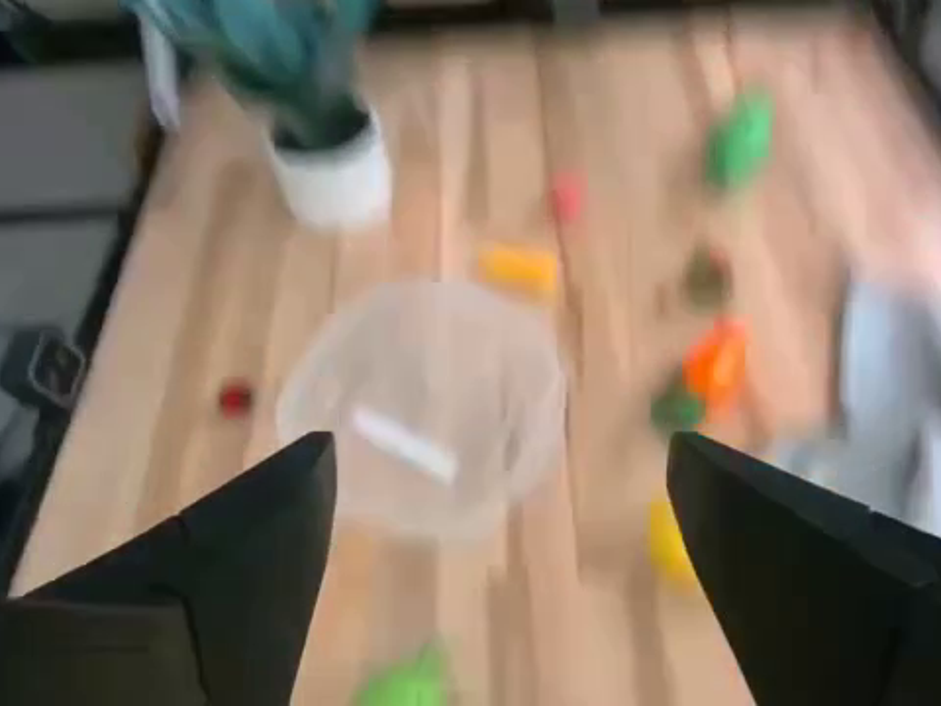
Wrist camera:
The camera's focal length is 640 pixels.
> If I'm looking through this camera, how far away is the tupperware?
457 mm
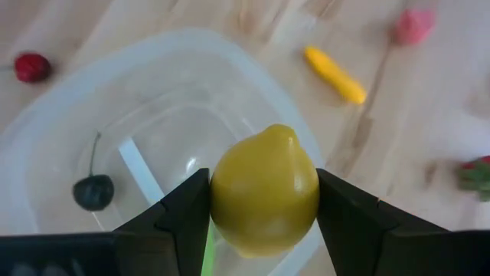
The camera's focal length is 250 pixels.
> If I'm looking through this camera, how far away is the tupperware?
194 mm
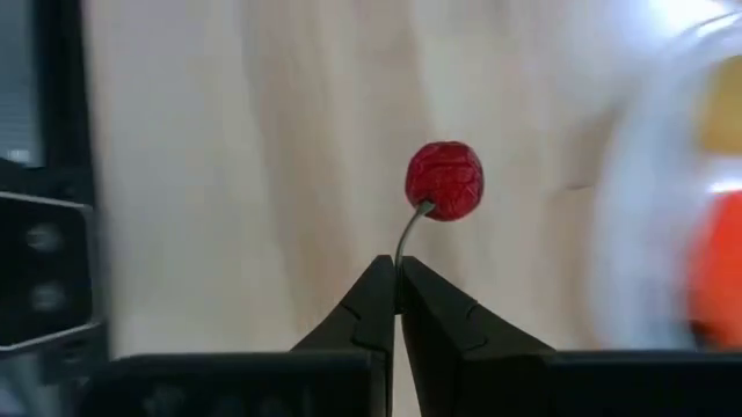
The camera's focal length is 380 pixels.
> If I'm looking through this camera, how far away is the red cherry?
115 mm
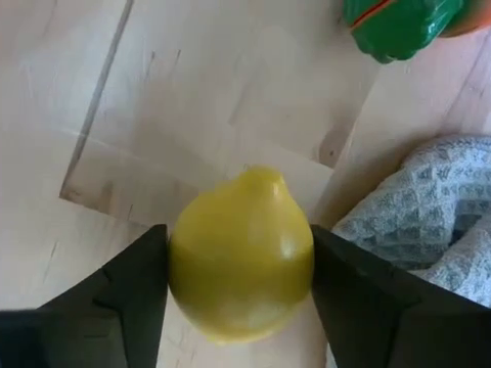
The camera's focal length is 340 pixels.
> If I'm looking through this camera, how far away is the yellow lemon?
89 mm
